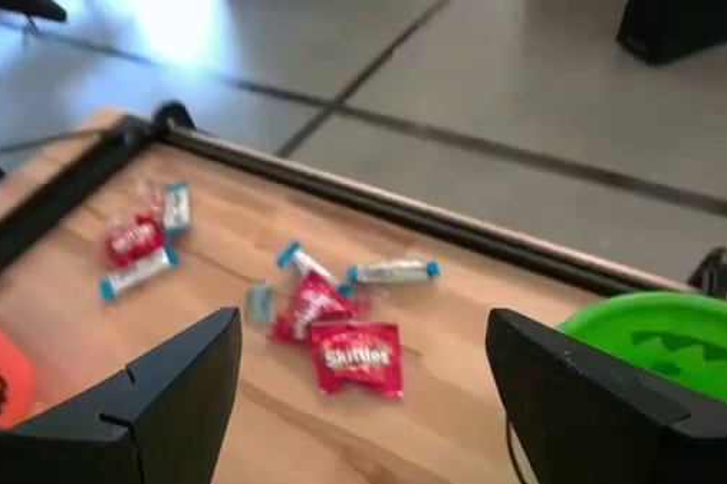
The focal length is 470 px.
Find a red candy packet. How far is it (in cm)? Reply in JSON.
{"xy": [355, 345], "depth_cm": 42.1}
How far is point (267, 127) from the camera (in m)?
2.167
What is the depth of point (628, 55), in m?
2.013
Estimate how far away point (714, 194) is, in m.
1.486
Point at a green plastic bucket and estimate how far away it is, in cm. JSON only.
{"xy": [687, 336], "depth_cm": 28.3}
